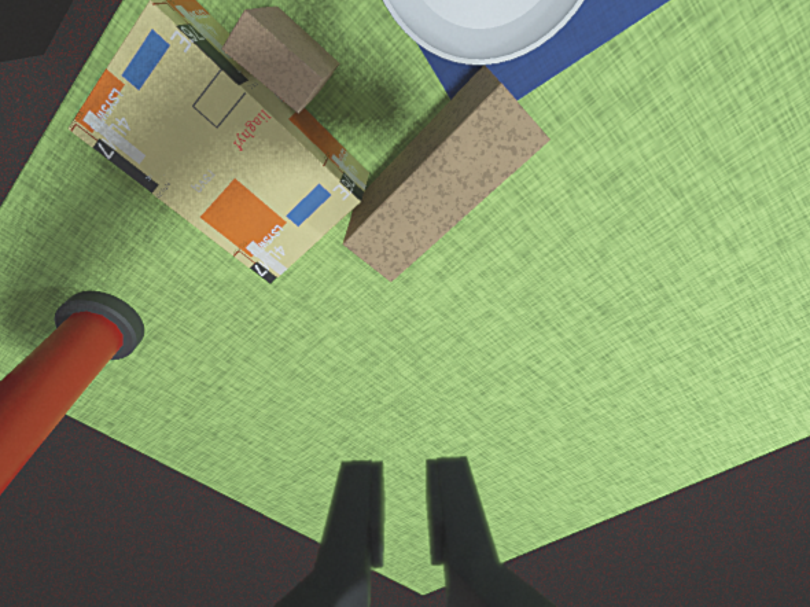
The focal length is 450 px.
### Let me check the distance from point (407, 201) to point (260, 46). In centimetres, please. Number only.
14.4

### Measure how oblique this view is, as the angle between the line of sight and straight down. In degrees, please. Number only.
36

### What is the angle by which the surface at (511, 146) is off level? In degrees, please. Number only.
0

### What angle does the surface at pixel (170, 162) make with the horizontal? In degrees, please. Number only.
0

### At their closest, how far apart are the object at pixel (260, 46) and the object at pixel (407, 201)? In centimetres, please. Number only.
8.7

